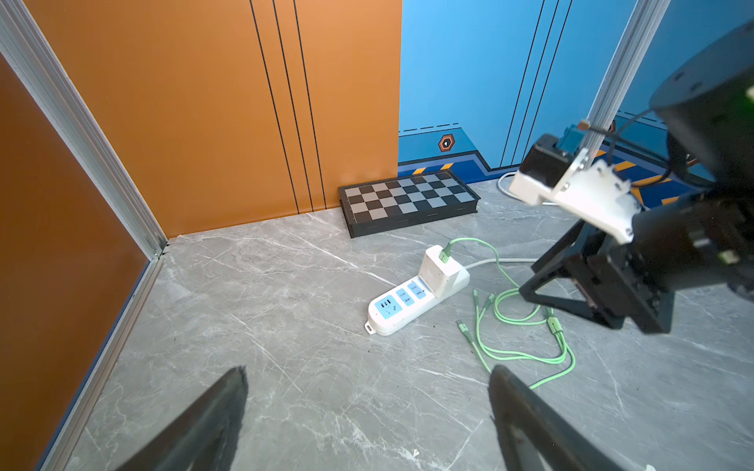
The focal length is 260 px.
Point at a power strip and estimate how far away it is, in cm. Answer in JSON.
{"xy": [409, 300], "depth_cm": 42.3}
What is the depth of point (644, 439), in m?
0.303
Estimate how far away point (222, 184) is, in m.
0.605
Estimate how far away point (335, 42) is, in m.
0.511
